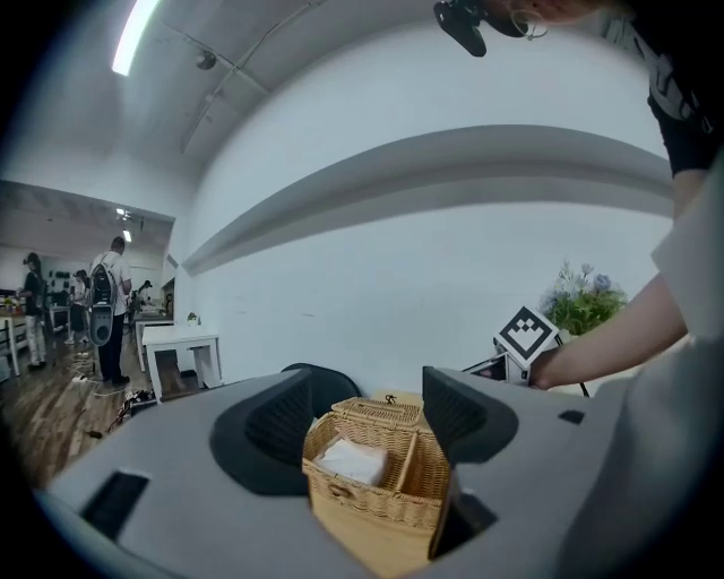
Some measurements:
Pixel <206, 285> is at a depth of 1300 mm.
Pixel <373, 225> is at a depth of 582 mm.
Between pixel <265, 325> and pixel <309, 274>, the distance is 405 mm.
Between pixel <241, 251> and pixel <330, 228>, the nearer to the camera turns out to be pixel <330, 228>.
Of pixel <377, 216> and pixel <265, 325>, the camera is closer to pixel <377, 216>.
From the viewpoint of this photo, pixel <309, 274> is 698 mm away.
